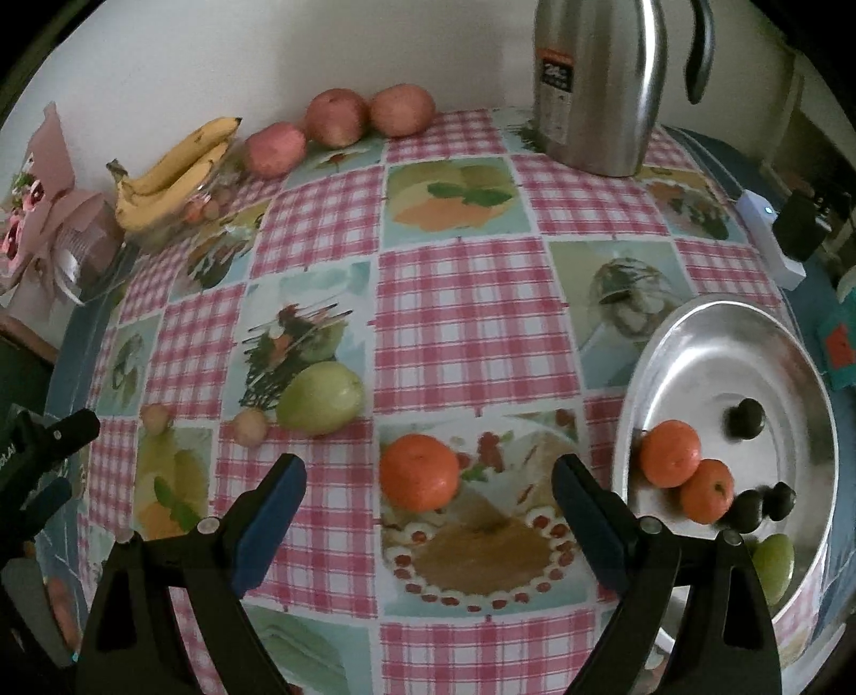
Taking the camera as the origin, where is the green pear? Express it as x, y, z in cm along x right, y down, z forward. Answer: (-5.4, 1.5, 16.1)
